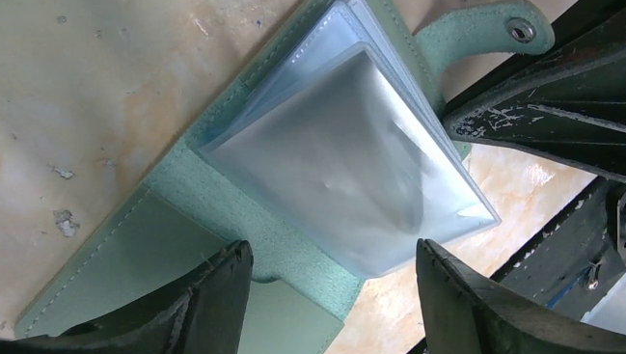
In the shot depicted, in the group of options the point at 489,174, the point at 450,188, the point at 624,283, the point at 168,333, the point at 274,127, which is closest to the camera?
the point at 168,333

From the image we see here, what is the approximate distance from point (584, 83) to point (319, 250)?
114 mm

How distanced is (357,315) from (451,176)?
92mm

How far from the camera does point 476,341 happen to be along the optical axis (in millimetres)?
85

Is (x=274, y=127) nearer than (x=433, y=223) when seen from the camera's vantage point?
Yes

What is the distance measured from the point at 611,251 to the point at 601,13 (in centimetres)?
25.1

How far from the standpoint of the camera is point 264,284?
0.538 feet

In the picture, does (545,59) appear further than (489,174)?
No

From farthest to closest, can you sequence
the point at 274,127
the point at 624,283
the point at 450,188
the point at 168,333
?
the point at 624,283 → the point at 450,188 → the point at 274,127 → the point at 168,333

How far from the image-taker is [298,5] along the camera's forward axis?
138 mm

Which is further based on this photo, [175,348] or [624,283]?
[624,283]

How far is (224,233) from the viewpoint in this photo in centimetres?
14.9

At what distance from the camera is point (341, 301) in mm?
188

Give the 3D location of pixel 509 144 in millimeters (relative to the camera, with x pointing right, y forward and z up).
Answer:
(79, 165, 13)

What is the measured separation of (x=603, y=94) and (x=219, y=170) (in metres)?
0.13

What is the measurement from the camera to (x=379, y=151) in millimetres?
131

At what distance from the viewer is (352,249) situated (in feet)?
0.51

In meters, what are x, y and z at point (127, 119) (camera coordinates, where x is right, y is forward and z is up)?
(-0.053, 0.123, 0.017)

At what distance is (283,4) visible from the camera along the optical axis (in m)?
0.14

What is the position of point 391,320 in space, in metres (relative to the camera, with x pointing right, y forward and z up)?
(0.040, 0.210, -0.074)

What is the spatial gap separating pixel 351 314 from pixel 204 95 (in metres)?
0.12

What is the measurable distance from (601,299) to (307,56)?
33.7cm

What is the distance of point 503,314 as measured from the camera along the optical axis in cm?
8.0
